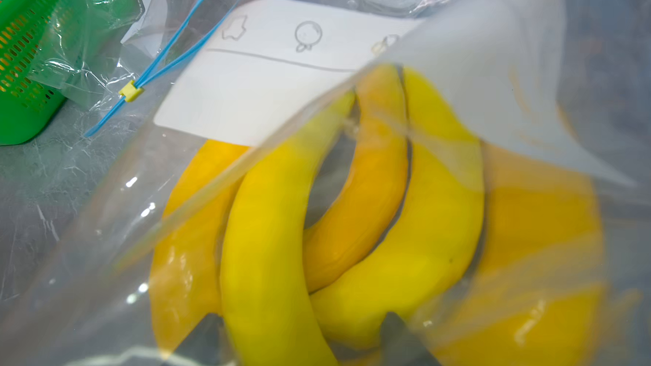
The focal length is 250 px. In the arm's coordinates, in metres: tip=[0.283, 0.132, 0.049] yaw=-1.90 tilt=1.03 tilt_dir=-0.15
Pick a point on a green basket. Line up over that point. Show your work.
Green basket: at (8, 120)
Going straight down, the gripper lands at: (323, 331)
Offset right in the picture ≈ -0.366 m
Offset up in the picture ≈ 0.207 m
Picture right, in the arm's axes = (cos(yaw), sin(yaw)) = (cos(-1.90), sin(-1.90)) = (-0.323, -0.946)
Picture up, in the arm's axes = (-sin(yaw), cos(yaw)) = (0.946, -0.323)
Move = offset right × picture right + offset up × picture up = -0.366 × (-0.323, -0.946) + 0.207 × (0.946, -0.323) = (0.314, 0.279) m
Target = tip + move = (0.283, 0.132) + (0.314, 0.279) = (0.597, 0.411) m
Length of the move = √(0.314² + 0.279²) = 0.420 m
Lined up before the move (within 0.02 m)? 0.420 ≥ 0.02, so no
